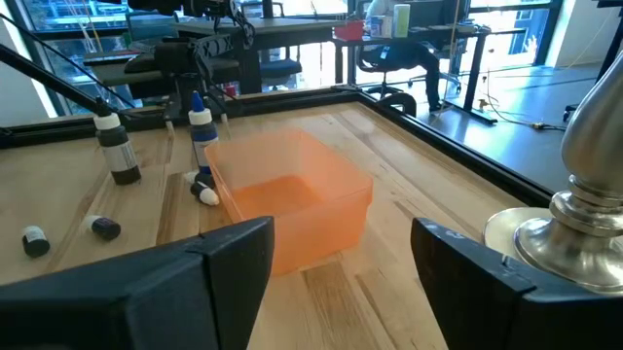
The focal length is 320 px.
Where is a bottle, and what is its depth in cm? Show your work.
Location: (111, 134)
Edge pixels: (100, 145), (126, 135)
Size in pixels = sqrt((126 - 100)**2 + (145 - 135)**2) = 28 px
Physical size ~ 3.4 cm
Distance from the camera = focal length * physical size / size in pixels = 320 * 3.4 / 28 = 38.9 cm
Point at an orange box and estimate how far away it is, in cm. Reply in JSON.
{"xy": [284, 178], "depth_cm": 42.5}
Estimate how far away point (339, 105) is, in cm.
71.1
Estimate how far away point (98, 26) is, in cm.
264.7
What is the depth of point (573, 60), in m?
3.880
